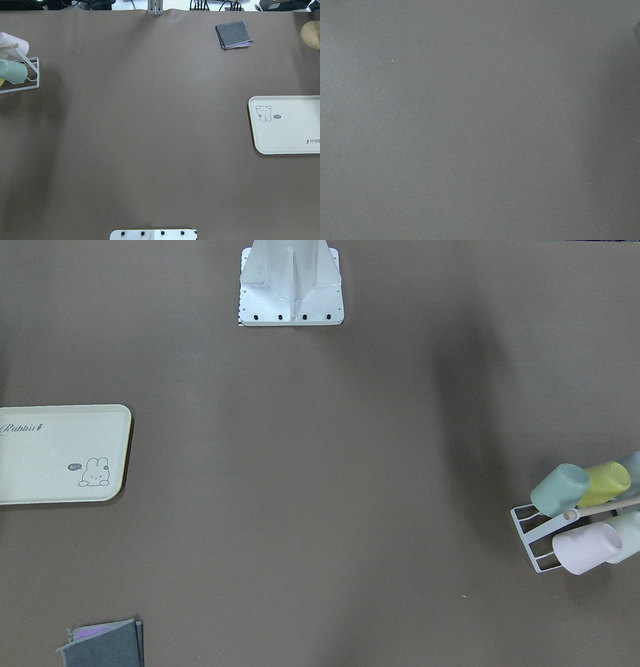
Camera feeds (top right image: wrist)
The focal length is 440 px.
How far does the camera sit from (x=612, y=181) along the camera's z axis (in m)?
0.428

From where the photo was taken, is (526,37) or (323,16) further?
(323,16)

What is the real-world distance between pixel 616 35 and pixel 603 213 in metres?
0.188

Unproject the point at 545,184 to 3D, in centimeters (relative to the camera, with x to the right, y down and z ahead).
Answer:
(6.6, 6.4, 44.2)

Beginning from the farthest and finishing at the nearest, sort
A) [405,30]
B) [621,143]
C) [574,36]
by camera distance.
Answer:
1. [405,30]
2. [574,36]
3. [621,143]

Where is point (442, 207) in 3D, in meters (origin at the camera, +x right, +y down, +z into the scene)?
(-0.038, 0.089, 0.460)

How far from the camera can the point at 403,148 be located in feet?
1.589

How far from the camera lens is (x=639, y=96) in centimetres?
44.0

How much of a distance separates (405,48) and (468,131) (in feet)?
0.419

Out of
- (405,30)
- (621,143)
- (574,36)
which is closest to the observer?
(621,143)

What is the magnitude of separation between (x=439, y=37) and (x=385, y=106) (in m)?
0.099

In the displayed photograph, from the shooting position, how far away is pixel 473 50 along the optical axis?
0.492 m

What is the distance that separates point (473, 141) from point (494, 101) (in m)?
0.048

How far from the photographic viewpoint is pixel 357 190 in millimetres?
485

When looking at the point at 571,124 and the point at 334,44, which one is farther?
the point at 334,44

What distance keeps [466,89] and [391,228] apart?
16.4cm

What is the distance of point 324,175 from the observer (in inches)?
19.58

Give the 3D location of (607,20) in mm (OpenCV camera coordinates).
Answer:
(140, -110, 465)

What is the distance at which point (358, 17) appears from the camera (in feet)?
1.754

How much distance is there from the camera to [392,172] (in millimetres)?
481

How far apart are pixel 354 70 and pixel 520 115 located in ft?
0.673

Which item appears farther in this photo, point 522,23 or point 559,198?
point 522,23

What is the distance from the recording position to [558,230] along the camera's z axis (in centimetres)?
43.0
